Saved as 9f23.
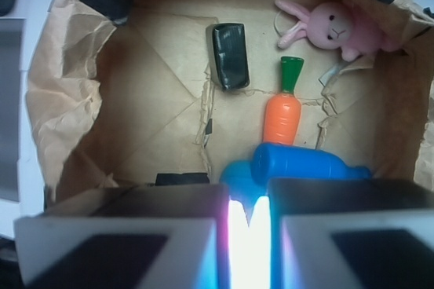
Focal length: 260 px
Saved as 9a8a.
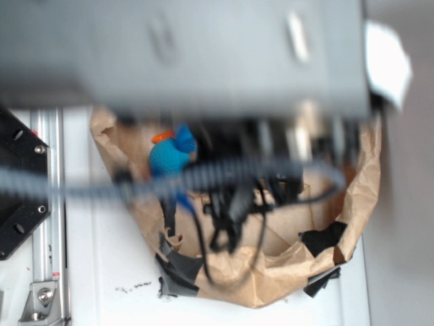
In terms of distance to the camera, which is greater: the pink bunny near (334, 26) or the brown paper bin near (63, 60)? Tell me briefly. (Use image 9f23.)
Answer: The pink bunny.
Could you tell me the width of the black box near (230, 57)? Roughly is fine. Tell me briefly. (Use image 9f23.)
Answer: Around 3 centimeters, I'd say.
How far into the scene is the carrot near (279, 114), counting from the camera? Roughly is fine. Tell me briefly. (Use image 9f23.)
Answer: That's 22 centimeters.
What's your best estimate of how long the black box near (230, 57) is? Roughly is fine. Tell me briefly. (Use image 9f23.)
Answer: close to 5 centimeters
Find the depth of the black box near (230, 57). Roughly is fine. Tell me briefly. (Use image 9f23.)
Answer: I'd estimate 21 centimeters.
